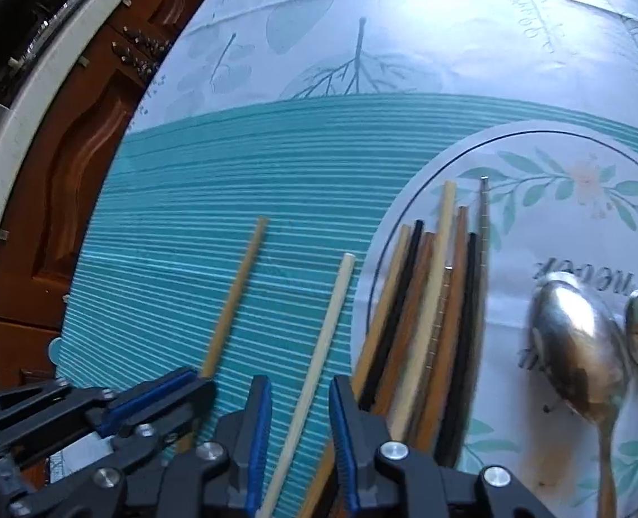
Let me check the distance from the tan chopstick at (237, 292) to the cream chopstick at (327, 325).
approximately 5.2 centimeters
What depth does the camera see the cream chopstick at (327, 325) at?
approximately 15.2 centimeters
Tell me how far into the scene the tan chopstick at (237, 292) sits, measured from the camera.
approximately 17.4 centimeters
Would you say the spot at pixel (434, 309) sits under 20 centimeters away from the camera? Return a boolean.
true
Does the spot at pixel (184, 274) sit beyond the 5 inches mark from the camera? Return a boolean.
true
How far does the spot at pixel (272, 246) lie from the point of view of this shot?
approximately 17.6 centimeters
